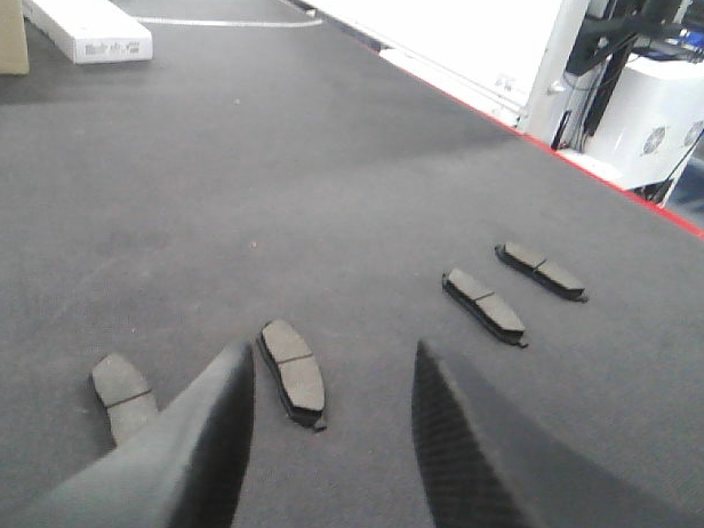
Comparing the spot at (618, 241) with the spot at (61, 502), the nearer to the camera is the spot at (61, 502).
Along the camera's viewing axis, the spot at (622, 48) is 157.4 cm out.
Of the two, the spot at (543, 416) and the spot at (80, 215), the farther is the spot at (80, 215).
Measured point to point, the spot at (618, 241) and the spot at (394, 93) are 54.7 cm apart.
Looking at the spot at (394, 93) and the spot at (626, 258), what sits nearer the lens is the spot at (626, 258).
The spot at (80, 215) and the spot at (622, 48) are 153.1 cm apart.
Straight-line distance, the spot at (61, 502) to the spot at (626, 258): 76.4 cm.
